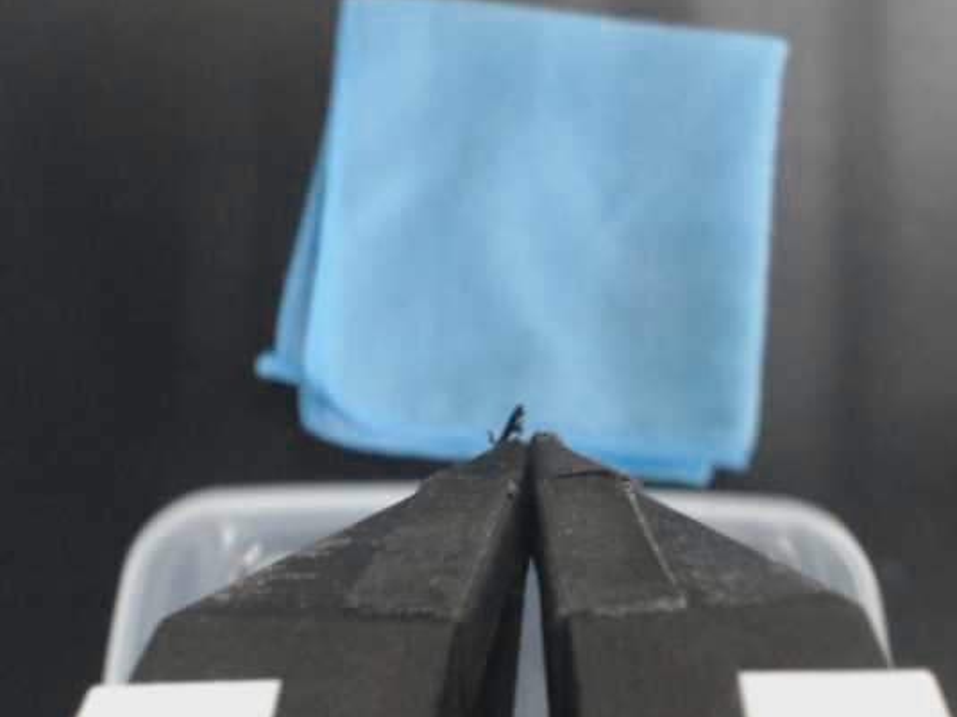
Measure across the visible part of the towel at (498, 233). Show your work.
True span ≈ 15.0 cm
Opposite edges: (304, 213), (768, 262)
Apparent span = √((768 − 304)² + (262 − 213)²) = 467 px
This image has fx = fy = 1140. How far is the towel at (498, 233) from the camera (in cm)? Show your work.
Depth = focal length × true span ÷ apparent span = 1140 × 15.0 ÷ 467 = 36.6 cm
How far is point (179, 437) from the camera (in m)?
0.35
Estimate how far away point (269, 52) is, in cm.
37.5
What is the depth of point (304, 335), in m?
0.35
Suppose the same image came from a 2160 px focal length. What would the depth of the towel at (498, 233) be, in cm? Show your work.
Depth = focal length × true span ÷ apparent span = 2160 × 15.0 ÷ 467 = 69.4 cm
